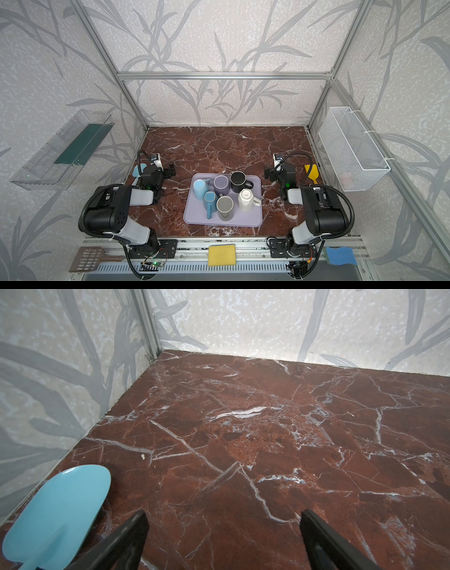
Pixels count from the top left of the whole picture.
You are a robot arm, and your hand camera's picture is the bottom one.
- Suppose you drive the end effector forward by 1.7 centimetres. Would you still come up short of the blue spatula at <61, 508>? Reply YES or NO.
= YES.
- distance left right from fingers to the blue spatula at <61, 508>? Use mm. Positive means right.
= -153
